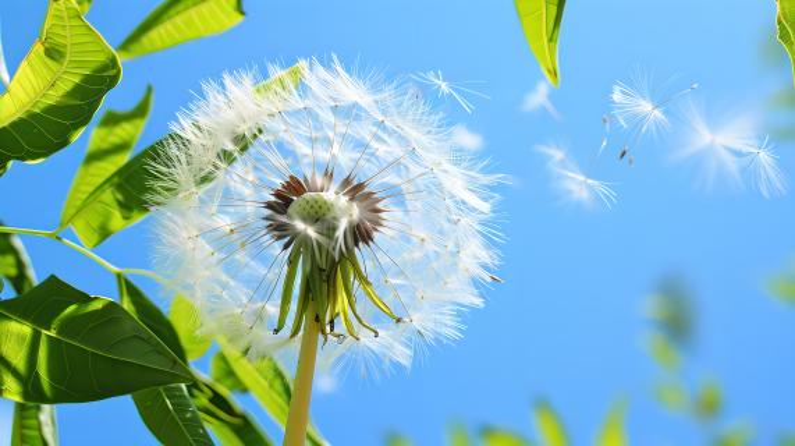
the green sepal at x=288, y=285 camera range: 0.095 m.
measured distance the green sepal at x=288, y=285 to the blurred leaf at x=135, y=184: 0.031 m.
nearer to lens (the blurred leaf at x=135, y=184 / the spot at x=10, y=354): The spot at x=10, y=354.
the spot at x=57, y=370 depth from viewpoint: 0.082 m.
viewer distance to the spot at x=64, y=4: 0.079 m.
the spot at x=628, y=112 depth from viewpoint: 0.095 m.
real distance the spot at x=64, y=4 to the spot at x=57, y=370: 0.041 m.
